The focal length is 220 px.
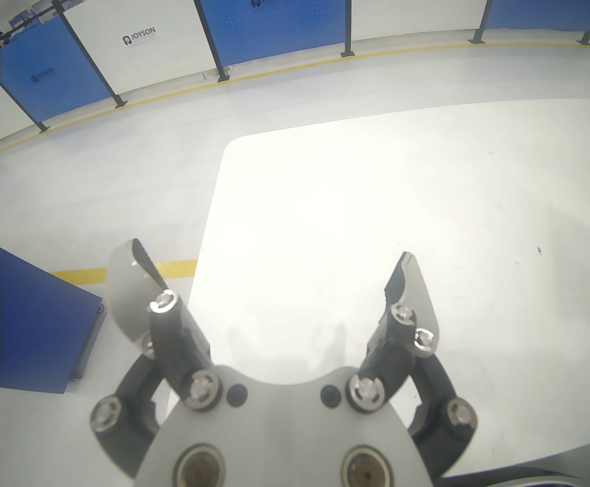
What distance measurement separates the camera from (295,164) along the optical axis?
44.8 centimetres

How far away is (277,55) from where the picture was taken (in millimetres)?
2747

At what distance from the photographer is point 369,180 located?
0.390 m

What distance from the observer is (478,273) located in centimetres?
26.8

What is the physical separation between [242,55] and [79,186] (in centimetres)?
237.4

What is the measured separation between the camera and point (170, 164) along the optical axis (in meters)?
1.841

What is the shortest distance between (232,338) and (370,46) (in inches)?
135.87

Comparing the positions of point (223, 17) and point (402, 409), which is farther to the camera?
point (223, 17)

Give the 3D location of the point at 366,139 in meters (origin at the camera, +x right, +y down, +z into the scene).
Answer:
(0.168, -0.220, 0.461)

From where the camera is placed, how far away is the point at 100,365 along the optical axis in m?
1.052

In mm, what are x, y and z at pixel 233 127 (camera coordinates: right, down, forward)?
(-493, -1062, 2008)

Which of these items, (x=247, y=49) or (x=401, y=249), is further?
(x=247, y=49)

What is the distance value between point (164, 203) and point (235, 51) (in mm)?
2311

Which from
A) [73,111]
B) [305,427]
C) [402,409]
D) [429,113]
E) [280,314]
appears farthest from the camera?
[73,111]

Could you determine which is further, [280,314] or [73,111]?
[73,111]

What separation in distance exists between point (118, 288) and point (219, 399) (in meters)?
0.060

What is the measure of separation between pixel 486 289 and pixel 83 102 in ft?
15.366

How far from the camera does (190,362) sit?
0.073 meters

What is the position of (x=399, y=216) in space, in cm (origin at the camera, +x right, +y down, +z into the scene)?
(17.5, -4.2, 33.7)

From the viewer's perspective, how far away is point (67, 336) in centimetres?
99.1

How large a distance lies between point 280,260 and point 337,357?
0.480 feet

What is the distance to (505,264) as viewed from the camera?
26.7 cm

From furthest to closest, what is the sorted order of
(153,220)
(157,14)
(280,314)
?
(157,14), (153,220), (280,314)
